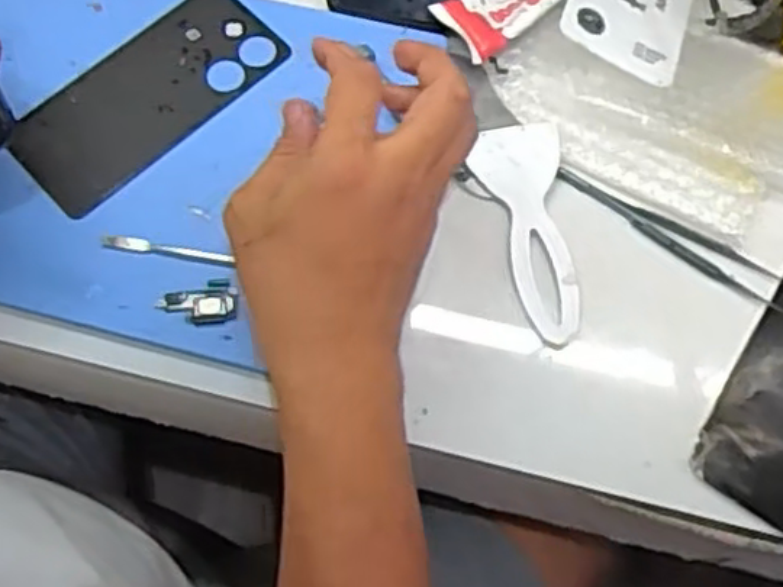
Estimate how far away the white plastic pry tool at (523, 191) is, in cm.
50.9
